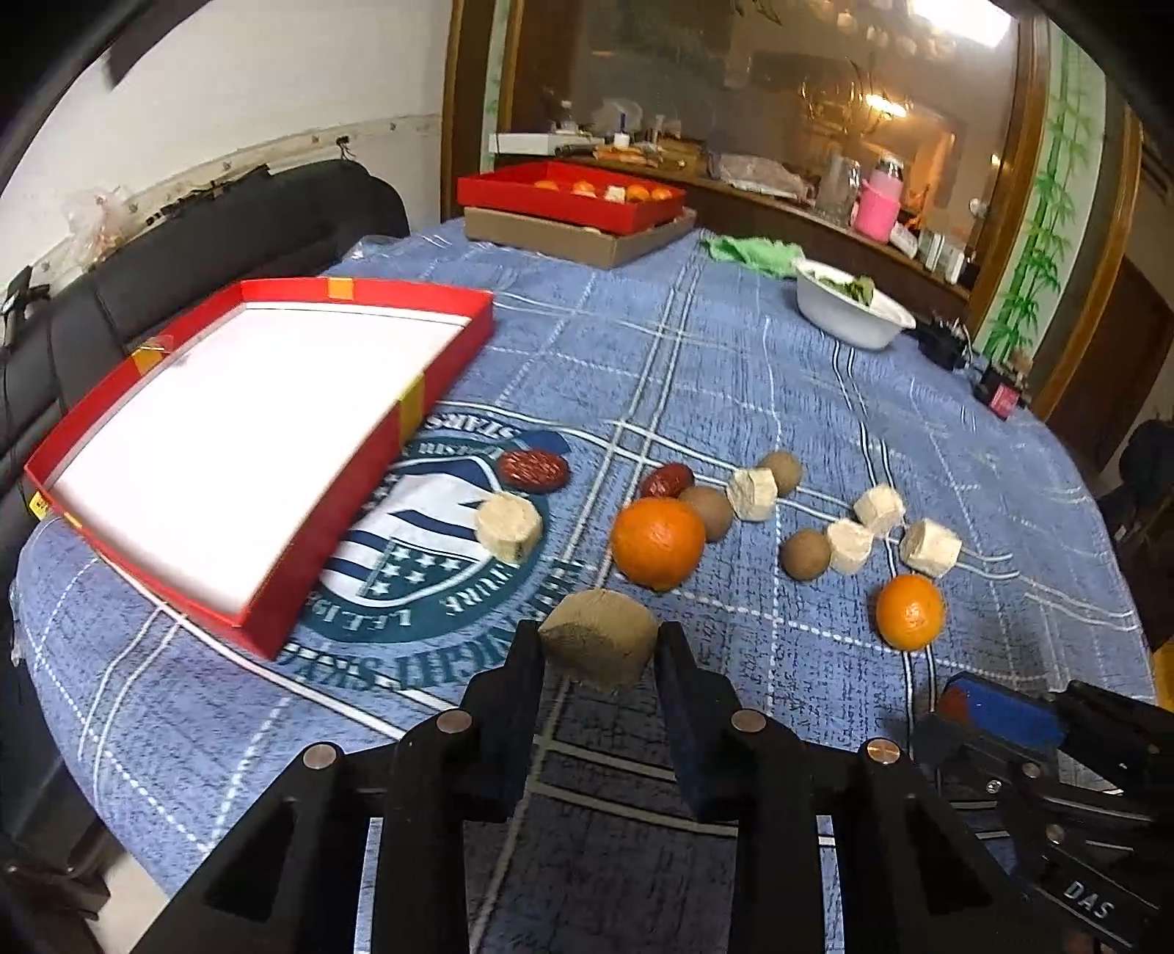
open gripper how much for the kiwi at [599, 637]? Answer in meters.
0.028 m or so.

